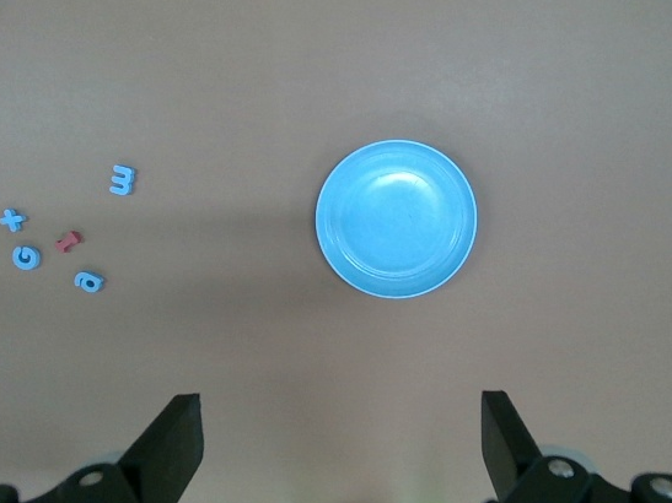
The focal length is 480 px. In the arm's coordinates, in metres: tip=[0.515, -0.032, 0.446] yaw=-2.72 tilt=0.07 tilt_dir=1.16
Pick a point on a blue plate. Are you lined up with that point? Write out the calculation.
Blue plate: pixel (396, 212)
Where the gripper would land: (378, 217)
Gap right in the image: about 0.023 m
Gap up in the image: about 0.006 m
Image right, in the arm's axes = (cos(yaw), sin(yaw)) = (cos(-2.72), sin(-2.72)) = (-0.912, -0.409)
Image up, in the arm's axes = (-sin(yaw), cos(yaw)) = (0.409, -0.912)
Move = gap right * image right + gap up * image up = 0.023 * (-0.912, -0.409) + 0.006 * (0.409, -0.912) = (-0.019, -0.015) m
Goal = tip + move = (0.515, -0.032) + (-0.019, -0.015) = (0.496, -0.047) m
Length of the move = sqrt((-0.019)^2 + (-0.015)^2) = 0.024 m
Lined up (within 0.02 m)? 0.024 >= 0.02, so no
